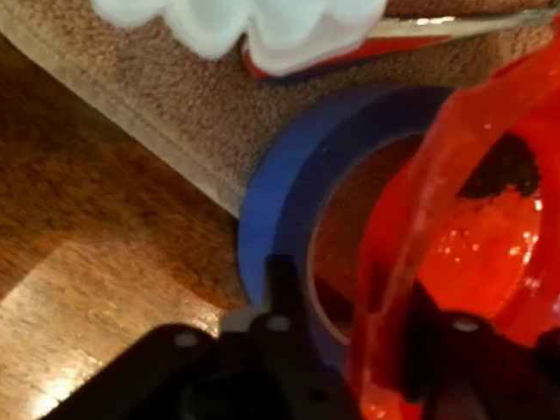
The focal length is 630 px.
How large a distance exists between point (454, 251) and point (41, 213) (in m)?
0.132

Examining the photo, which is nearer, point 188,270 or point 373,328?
point 373,328

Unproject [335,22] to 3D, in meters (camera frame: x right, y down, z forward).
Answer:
(0.013, -0.044, 0.151)

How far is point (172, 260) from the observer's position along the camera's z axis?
0.700ft

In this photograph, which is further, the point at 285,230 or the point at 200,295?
the point at 200,295

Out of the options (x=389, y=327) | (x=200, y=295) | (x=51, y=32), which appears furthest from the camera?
(x=200, y=295)

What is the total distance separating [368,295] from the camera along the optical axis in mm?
143

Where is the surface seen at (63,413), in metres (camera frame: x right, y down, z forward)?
(-0.034, 0.032, 0.095)

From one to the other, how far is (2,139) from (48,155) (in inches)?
0.55

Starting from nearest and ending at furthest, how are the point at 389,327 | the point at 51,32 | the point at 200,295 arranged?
1. the point at 389,327
2. the point at 51,32
3. the point at 200,295

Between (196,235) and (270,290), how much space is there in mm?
72

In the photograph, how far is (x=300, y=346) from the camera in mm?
119

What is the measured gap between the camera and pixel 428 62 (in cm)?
24.1

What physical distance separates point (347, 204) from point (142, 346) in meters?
0.132

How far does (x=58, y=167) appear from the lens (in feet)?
0.621

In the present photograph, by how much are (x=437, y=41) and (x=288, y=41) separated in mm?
103

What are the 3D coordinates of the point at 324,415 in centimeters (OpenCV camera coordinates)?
(0.6, 3.0, 9.2)

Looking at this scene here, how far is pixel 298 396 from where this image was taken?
9.6 centimetres

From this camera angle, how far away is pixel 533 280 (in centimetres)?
22.6

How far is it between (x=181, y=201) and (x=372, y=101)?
2.73 inches

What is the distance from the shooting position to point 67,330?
0.200m

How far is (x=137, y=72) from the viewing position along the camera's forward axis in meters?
0.190

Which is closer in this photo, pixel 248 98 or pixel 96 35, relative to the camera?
pixel 96 35
